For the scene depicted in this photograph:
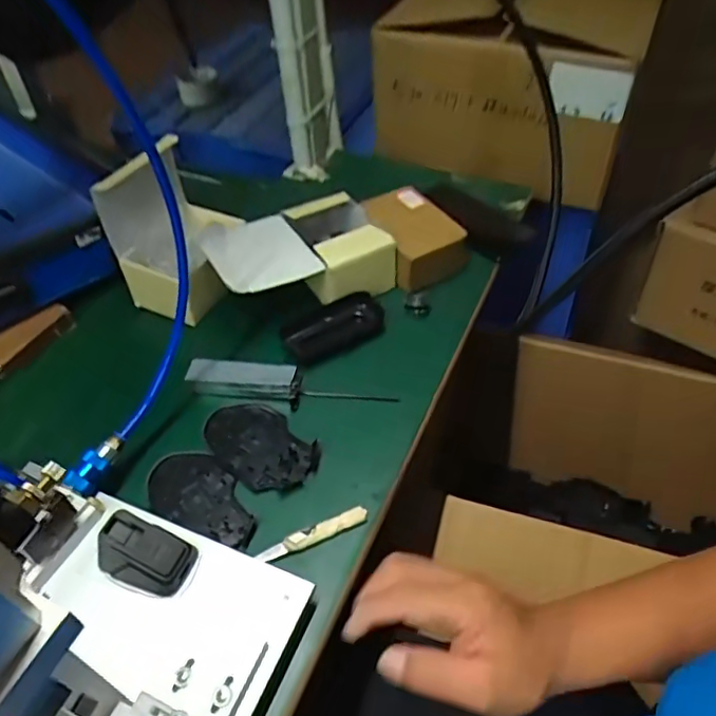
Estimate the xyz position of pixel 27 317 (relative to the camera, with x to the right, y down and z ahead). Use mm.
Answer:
(-366, -45, 667)

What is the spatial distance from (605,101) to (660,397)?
46.6 cm

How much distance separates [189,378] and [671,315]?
854 millimetres

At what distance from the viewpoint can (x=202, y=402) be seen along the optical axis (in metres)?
0.601

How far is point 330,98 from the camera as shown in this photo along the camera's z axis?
853mm

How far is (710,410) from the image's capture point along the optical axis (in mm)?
951

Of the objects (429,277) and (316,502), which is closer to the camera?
(316,502)

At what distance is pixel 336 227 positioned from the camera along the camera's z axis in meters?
0.747

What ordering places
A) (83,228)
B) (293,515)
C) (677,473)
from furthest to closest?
(677,473), (83,228), (293,515)

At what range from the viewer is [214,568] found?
1.502ft

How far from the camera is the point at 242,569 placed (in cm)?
45.6

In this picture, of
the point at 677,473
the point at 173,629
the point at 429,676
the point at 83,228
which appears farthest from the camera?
the point at 677,473

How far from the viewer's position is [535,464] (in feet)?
3.648

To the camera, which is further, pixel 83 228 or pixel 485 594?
pixel 83 228

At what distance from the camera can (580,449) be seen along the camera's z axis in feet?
3.514

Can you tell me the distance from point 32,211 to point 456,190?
0.581 metres

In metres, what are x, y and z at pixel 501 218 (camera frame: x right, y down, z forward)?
(0.196, -0.192, 0.827)

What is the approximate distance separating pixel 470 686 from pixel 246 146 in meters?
1.020

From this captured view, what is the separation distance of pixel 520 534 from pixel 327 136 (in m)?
0.618

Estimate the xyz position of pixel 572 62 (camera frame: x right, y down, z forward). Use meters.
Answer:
(0.274, -0.376, 0.768)

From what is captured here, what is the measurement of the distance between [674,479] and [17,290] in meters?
1.045

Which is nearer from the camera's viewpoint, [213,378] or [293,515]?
[293,515]

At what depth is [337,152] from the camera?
929mm
